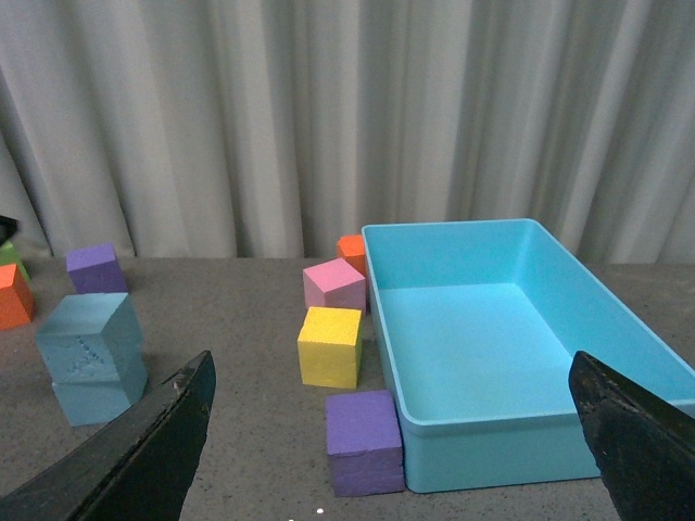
<question>Along the gripper's axis, how far is the marked blue block near (x=90, y=339) ahead of the jaws?</question>
<answer>The along-axis distance from the fingertips to the marked blue block near (x=90, y=339) works out to 21.5 cm.</answer>
<question>Distance between end-effector fingertips and the purple cube near (x=363, y=433)?</question>
<answer>The straight-line distance between the gripper tips and the purple cube near (x=363, y=433) is 26.5 cm.</answer>
<question>In which direction and by how much should the end effector translate sideways to align with the marked blue block near (x=90, y=339)?</question>
<answer>Measured sideways from the fingers, the position of the marked blue block near (x=90, y=339) is 23.3 cm left.</answer>
